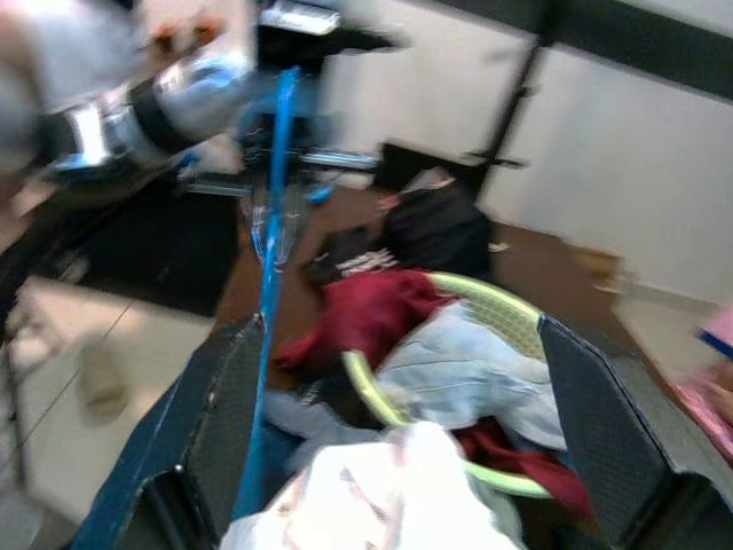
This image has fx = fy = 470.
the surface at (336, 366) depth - 52 cm
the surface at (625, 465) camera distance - 8 cm
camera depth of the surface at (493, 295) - 60 cm
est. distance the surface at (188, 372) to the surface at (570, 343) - 7 cm
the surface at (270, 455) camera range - 40 cm
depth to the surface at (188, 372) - 8 cm
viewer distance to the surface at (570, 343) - 10 cm
